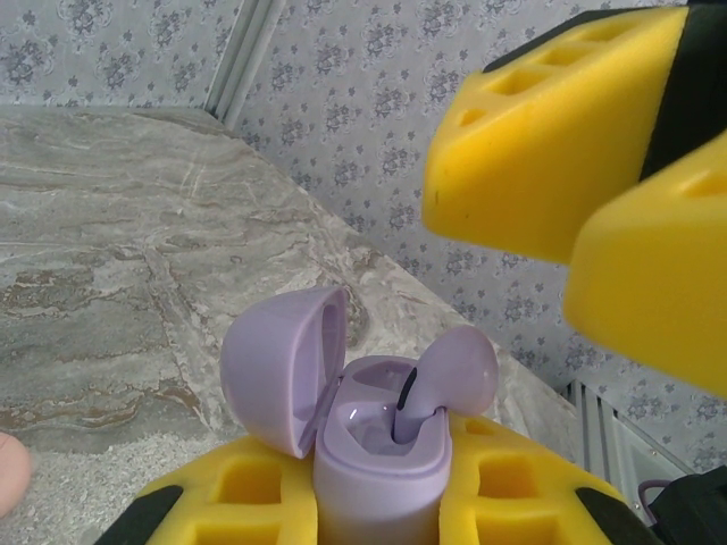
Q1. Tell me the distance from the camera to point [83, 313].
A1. The camera's distance to point [83, 313] comes out to 324 mm.

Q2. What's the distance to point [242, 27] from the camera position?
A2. From the lens, point [242, 27] is about 688 mm away.

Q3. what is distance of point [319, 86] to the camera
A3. Looking through the camera, point [319, 86] is about 699 mm away.

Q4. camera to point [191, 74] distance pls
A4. Point [191, 74] is at a depth of 676 mm.

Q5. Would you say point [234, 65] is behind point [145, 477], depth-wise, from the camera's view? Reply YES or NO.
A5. YES.

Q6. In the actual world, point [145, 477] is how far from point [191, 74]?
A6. Between point [145, 477] and point [191, 74], the distance is 608 mm.

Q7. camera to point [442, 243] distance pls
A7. Seen from the camera, point [442, 243] lies at a depth of 701 mm.

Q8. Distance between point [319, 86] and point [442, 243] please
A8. A string stretched from point [319, 86] to point [442, 243] would measure 313 mm.

